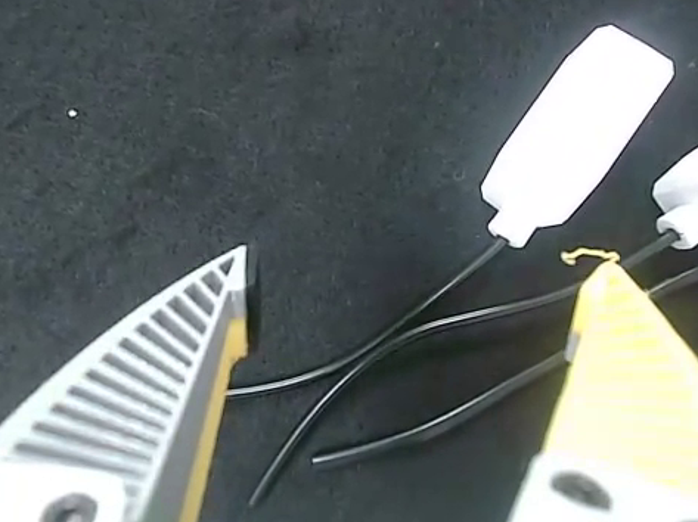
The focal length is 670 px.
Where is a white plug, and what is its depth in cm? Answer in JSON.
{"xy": [605, 87], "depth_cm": 16.2}
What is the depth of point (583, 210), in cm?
18.5
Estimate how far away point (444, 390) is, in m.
0.180
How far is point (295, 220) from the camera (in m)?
0.186
